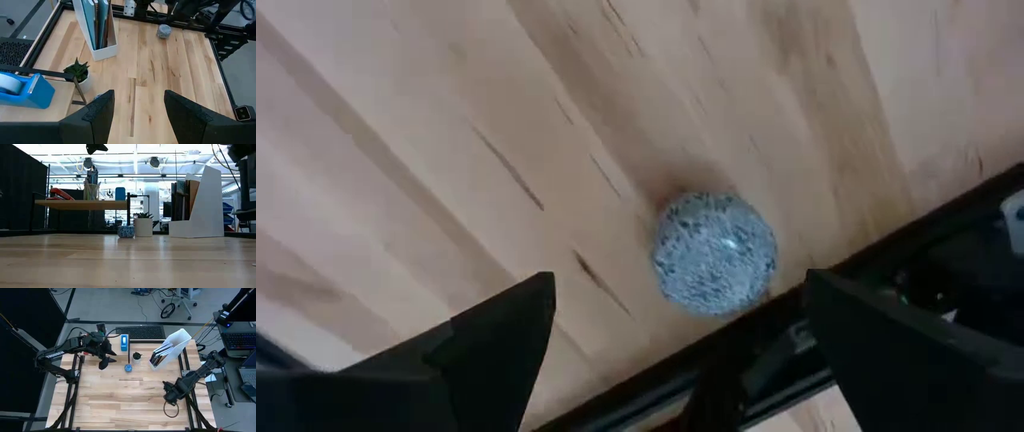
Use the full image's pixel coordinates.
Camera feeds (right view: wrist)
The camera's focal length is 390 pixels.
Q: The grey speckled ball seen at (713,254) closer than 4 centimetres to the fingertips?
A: no
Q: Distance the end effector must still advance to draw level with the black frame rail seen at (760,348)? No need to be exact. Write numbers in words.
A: ten centimetres
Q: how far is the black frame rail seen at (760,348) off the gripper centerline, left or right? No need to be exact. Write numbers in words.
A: right six centimetres
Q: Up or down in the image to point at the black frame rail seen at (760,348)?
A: down
